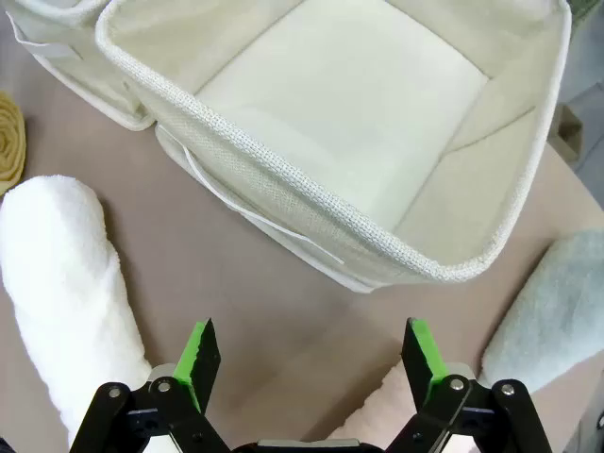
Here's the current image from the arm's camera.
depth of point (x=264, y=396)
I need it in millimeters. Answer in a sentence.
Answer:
From where the picture was taken, point (x=264, y=396) is about 237 millimeters away.
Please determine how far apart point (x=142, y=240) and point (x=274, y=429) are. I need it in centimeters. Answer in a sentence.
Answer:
The segment joining point (x=142, y=240) and point (x=274, y=429) has a length of 17.7 centimeters.
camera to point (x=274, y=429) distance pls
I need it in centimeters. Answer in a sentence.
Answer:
Point (x=274, y=429) lies at roughly 23.4 centimeters from the camera.
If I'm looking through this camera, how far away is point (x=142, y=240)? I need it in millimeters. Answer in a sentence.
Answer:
Point (x=142, y=240) has a depth from the camera of 243 millimeters.
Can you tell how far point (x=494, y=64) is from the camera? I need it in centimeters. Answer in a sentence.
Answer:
The camera sees point (x=494, y=64) at a depth of 28.4 centimeters.
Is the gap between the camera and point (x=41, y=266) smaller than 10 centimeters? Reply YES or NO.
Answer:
NO
